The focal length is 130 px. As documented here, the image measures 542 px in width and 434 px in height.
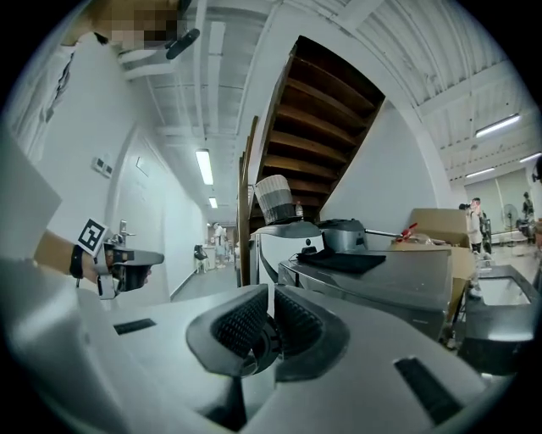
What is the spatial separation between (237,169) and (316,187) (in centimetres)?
170.8

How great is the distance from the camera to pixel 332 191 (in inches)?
75.89

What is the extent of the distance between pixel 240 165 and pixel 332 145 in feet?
4.638

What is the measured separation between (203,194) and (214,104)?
304.3 centimetres

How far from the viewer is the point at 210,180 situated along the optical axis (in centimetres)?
258.1

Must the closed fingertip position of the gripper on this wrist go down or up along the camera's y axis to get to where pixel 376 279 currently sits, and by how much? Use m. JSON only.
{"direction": "down", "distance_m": 0.099}

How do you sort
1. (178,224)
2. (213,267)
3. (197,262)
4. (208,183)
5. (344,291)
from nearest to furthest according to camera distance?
(344,291), (178,224), (208,183), (197,262), (213,267)

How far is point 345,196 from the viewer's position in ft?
5.713

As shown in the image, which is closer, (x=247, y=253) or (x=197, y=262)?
(x=247, y=253)

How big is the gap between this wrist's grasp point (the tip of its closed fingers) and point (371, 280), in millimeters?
312

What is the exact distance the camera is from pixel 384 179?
1.213 m

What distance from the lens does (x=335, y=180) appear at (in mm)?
1819

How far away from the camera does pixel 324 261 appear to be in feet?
1.633

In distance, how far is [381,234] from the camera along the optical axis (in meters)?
0.811

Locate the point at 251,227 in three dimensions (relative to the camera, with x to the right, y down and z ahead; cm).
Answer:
(-31.7, 13.7, 198.4)

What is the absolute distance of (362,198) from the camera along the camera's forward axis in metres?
1.506

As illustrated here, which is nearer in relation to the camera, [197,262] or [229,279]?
[229,279]

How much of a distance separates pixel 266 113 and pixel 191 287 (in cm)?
310.7

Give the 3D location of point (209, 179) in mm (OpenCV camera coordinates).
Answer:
(-1309, -842, 2494)

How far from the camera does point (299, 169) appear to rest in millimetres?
1506

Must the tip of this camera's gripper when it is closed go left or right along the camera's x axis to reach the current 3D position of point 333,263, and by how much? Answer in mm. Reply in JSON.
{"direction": "right", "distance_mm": 247}

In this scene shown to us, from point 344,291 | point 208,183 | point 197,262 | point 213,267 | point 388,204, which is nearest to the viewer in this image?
point 344,291

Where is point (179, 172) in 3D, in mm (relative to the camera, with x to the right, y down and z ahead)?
(-1852, -943, 2185)

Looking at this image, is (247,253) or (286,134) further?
(247,253)

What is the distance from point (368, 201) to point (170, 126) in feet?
8.882

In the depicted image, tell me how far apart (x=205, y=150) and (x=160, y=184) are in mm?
831

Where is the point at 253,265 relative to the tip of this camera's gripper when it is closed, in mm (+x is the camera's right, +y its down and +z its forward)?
(-163, 400, 1080)
